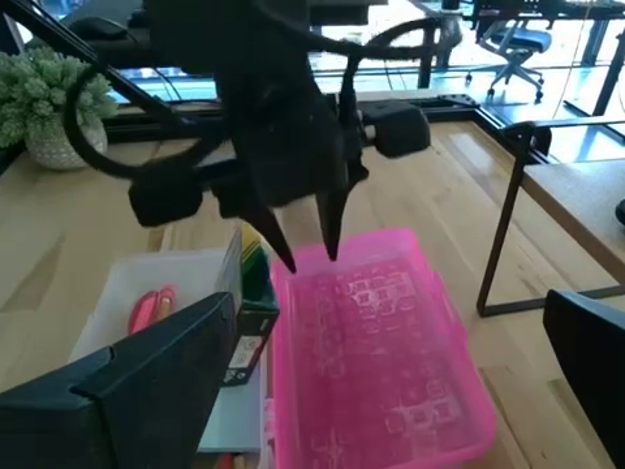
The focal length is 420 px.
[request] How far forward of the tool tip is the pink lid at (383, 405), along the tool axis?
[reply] 0.145 m
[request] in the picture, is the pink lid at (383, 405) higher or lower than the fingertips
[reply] lower
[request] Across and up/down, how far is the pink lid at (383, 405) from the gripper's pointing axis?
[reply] 0.009 m to the right, 0.164 m down
